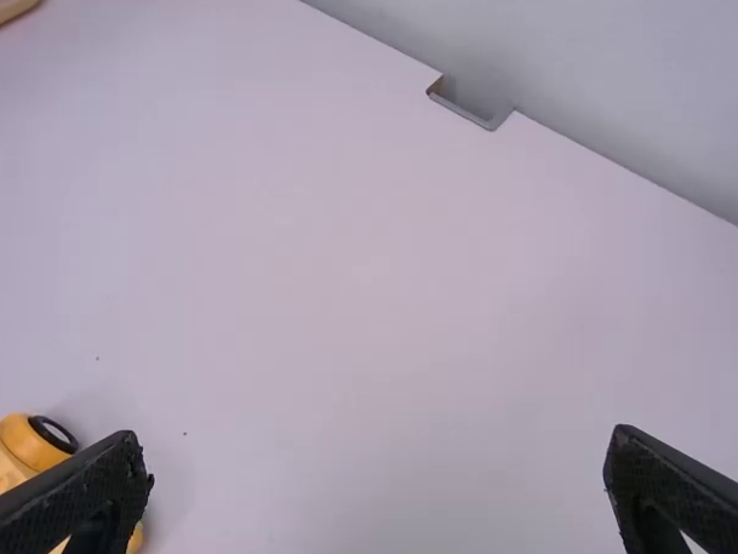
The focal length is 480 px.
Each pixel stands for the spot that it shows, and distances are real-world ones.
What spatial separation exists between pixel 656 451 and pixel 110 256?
308 millimetres

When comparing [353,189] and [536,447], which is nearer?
[536,447]

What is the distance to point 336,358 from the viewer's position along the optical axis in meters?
0.268

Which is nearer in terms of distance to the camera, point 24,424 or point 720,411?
point 24,424

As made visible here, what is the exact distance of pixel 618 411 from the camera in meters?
0.254

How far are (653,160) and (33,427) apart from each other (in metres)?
0.419

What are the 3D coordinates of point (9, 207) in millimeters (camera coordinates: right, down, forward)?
(-240, -46, 316)

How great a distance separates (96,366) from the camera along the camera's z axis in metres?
0.265

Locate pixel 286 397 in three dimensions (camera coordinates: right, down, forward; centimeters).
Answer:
(-4.5, 6.5, 25.7)

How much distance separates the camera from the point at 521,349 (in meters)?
0.271

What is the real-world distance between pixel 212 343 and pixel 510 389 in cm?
16.9

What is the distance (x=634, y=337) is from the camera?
0.275 meters

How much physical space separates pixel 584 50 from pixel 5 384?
414mm

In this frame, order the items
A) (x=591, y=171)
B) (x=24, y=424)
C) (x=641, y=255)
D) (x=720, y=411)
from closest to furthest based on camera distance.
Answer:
(x=24, y=424) → (x=720, y=411) → (x=641, y=255) → (x=591, y=171)

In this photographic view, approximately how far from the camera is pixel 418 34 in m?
0.401

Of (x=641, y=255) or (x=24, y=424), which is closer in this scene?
(x=24, y=424)

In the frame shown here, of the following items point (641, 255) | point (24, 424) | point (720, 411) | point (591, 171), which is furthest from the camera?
point (591, 171)

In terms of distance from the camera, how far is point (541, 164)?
338 mm

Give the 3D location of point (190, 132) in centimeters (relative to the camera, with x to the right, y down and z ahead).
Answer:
(-13.1, -10.6, 34.9)

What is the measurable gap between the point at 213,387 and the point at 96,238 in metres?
0.132

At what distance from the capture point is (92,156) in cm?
33.7

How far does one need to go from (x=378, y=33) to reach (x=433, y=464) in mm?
367

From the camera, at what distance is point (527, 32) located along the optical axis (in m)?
0.341
